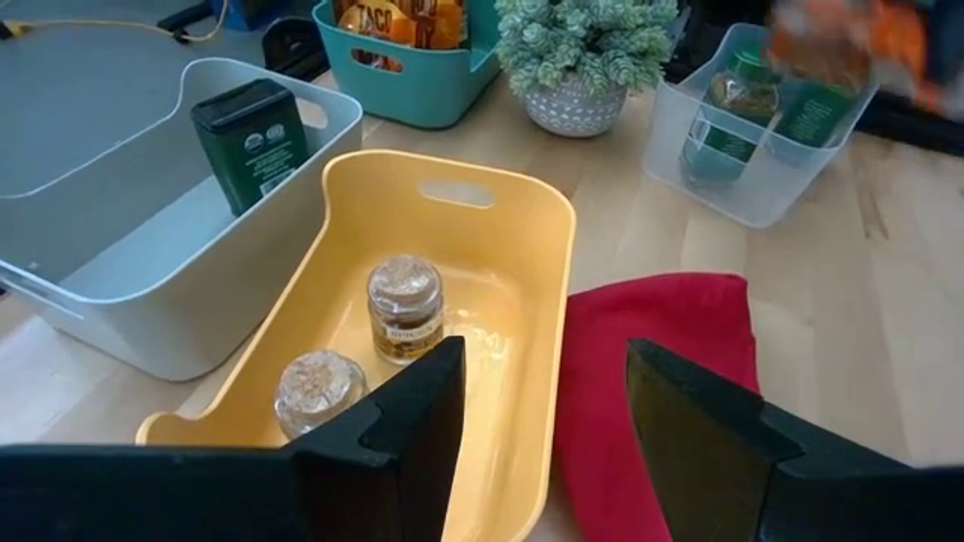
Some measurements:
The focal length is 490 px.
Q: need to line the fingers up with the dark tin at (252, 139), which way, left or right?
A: Left
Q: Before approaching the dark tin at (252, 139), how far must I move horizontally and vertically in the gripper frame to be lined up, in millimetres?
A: 158mm left; 32mm up
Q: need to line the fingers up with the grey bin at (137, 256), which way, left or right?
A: Left
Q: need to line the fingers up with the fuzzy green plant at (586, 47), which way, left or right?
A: Right
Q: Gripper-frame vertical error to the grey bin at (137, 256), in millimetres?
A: 41mm down
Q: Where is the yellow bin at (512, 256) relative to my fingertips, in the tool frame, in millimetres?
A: 6mm right; 39mm down; 199mm forward
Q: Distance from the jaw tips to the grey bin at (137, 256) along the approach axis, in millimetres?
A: 205mm
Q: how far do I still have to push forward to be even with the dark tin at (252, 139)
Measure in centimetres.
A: 21.7cm
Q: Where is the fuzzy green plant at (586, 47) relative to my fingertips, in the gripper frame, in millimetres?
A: 68mm right; 94mm up; 326mm forward
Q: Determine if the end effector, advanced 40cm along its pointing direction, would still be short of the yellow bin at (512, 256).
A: No
